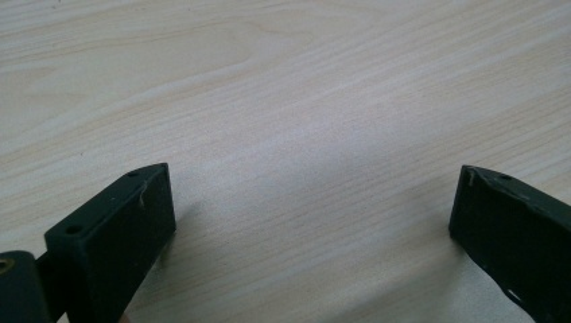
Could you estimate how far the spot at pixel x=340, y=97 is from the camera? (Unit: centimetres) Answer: 12.4
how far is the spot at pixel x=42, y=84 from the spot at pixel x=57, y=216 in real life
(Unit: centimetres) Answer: 6.5
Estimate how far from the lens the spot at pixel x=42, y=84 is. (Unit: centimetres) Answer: 12.9
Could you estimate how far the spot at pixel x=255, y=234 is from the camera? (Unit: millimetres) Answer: 100
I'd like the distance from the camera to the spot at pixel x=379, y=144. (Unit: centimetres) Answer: 11.4
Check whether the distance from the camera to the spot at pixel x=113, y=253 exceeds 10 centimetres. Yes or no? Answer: No.
